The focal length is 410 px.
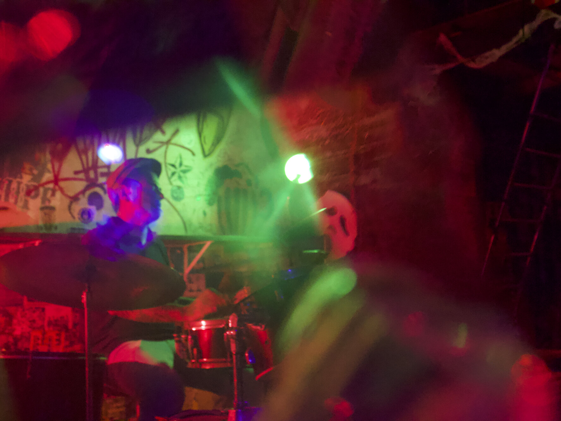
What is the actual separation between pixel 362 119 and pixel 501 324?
1.97 metres

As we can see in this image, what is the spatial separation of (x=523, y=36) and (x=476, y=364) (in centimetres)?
229

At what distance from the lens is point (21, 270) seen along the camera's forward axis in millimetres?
2003

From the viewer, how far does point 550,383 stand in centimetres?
257

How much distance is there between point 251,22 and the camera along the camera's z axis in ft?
12.6

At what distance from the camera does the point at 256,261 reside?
4.46 metres

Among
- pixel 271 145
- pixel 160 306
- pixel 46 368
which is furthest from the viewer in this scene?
pixel 271 145

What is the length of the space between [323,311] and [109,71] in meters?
3.17

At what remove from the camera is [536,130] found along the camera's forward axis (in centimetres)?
444

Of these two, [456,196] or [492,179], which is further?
[492,179]

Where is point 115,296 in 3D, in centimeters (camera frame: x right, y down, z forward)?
(-89, 46, 223)

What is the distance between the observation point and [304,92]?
4044 millimetres

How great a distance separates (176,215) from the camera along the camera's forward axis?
4.83 meters

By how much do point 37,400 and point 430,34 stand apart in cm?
345

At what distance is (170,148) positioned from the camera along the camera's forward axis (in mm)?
4922

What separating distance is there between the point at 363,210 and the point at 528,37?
66.4 inches

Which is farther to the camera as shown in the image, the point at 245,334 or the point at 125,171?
the point at 125,171

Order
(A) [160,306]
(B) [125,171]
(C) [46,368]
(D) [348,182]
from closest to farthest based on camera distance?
(C) [46,368] → (A) [160,306] → (B) [125,171] → (D) [348,182]

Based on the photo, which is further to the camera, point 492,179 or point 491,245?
point 492,179

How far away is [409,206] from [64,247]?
236cm

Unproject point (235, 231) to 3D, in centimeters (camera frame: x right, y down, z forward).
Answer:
(-53, 25, 493)

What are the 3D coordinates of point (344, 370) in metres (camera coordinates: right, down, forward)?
(0.45, 1.13, 2.94)

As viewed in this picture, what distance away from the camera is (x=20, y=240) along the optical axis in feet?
11.8
